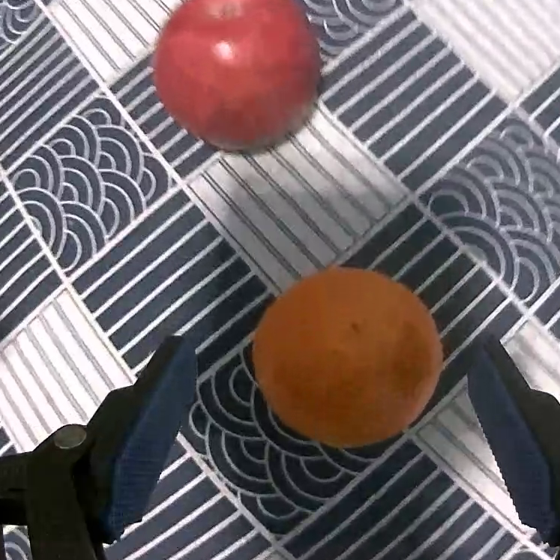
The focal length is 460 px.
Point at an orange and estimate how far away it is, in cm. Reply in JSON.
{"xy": [348, 351], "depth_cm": 13.3}
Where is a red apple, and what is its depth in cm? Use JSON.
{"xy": [236, 53], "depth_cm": 15.4}
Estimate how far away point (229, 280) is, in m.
0.193
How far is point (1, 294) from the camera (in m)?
0.183
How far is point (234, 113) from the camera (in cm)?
16.4
